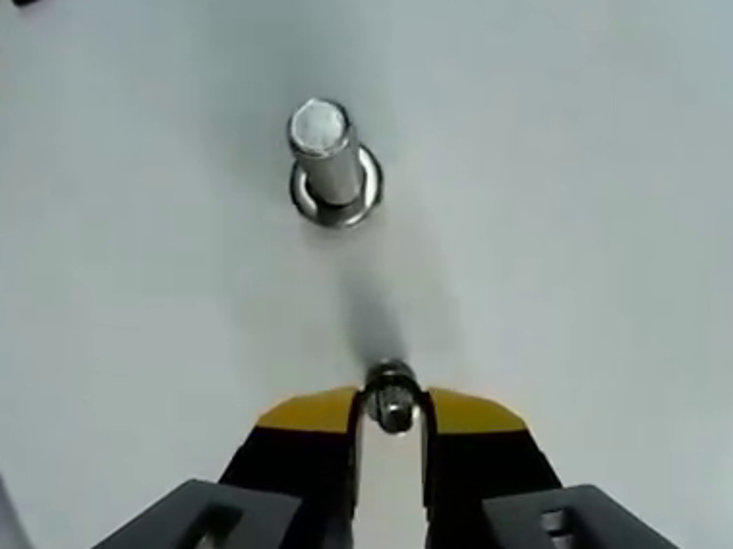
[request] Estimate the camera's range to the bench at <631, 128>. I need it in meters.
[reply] That's 0.166 meters.
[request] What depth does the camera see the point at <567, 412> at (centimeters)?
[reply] 15.7 centimeters.
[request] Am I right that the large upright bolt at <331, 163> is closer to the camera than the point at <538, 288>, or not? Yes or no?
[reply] yes
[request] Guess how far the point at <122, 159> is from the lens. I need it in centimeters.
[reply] Roughly 17.3 centimeters.
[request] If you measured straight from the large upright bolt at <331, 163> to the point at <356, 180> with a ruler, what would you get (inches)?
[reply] Around 1.1 inches.
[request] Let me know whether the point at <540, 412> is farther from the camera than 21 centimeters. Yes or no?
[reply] no
